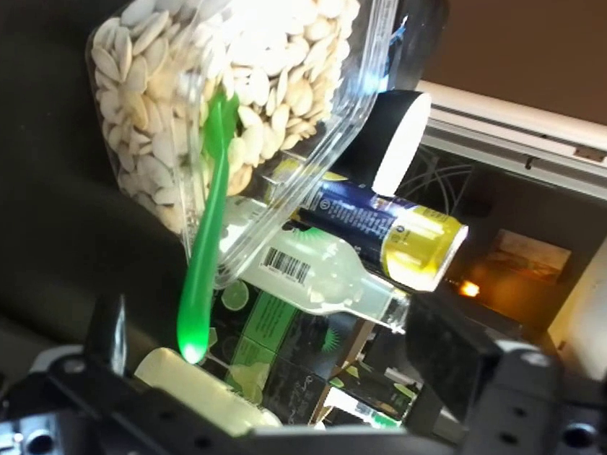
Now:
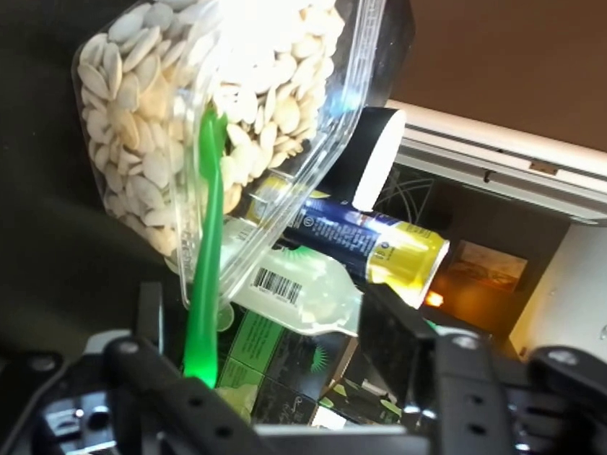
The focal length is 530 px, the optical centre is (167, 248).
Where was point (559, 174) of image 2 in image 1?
[606, 161]
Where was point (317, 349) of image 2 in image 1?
[328, 330]
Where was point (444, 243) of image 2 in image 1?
[462, 227]
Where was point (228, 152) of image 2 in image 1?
[239, 133]
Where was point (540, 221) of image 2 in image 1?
[586, 210]
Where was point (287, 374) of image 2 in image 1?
[299, 353]
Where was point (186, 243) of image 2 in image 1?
[191, 221]
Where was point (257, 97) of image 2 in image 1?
[269, 79]
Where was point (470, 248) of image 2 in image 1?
[509, 238]
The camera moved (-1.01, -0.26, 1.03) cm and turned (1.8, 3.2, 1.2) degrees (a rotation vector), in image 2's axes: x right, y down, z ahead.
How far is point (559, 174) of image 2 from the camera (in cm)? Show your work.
Match in image 1: (606, 161)
Lens distortion: small
Without the rotation = (606, 161) rotated by (-1.8, -3.2, -1.2) degrees = (555, 173)
Shift in x = 555 - 559 = -4 px, too small to triangulate
Estimated depth ~ 188.0 cm
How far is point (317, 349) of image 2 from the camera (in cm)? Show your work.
Match in image 1: (328, 330)
Lens distortion: small
Without the rotation = (328, 330) rotated by (-1.8, -3.2, -1.2) degrees = (299, 343)
Shift in x = 299 - 317 = -18 px
Pixels from centre = 299 - 167 = 132 px
Depth = (focal length * move right - pixels from centre * move ahead) / shift = (530 * (-1.01) - 132 * 1.03) / (-18) = (-535.3 - 135.96) / (-18) = -671.26 / (-18) = 37.3 cm
